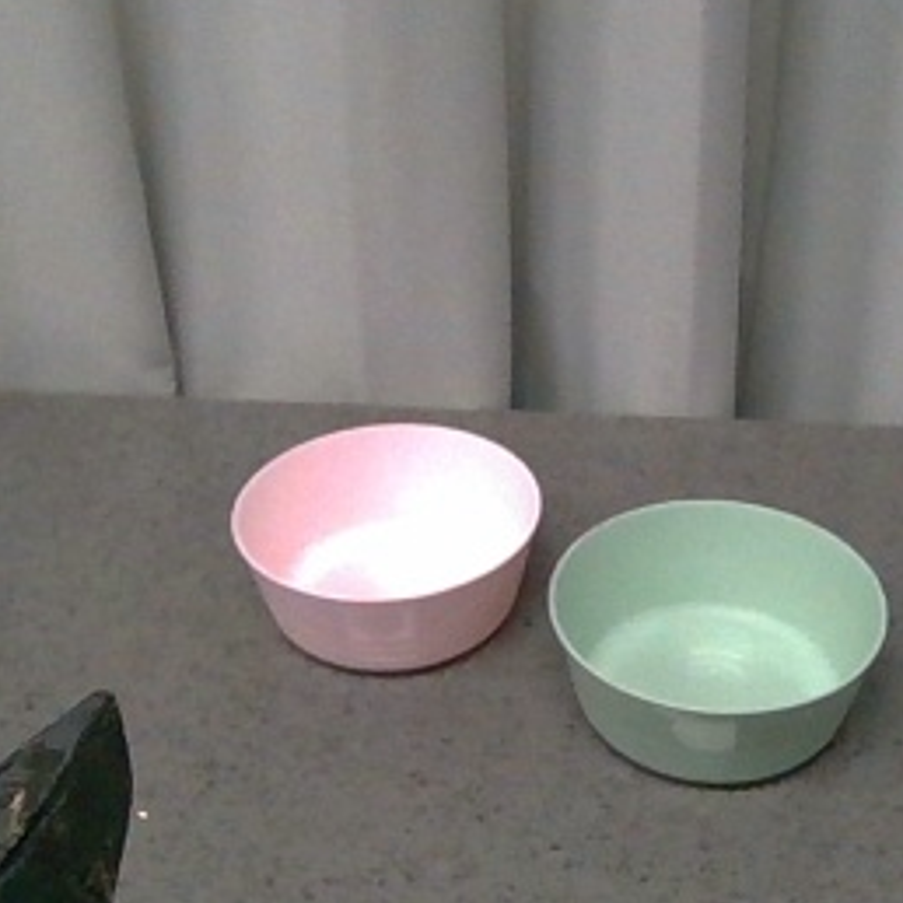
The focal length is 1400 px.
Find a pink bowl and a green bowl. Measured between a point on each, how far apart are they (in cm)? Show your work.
Pink bowl: pixel (383, 540), depth ≈ 59.9 cm
Green bowl: pixel (722, 628), depth ≈ 54.3 cm
Offset across the image ≈ 14.2 cm
Depth offset = 59.9 - 54.3 = 5.6 cm
Total distance = sqrt(offset across the image^2 + depth offset^2) = sqrt(14.2^2 + 5.6^2) = 15.3 cm
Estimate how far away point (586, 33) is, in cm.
63.4
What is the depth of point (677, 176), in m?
0.65
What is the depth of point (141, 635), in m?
0.55
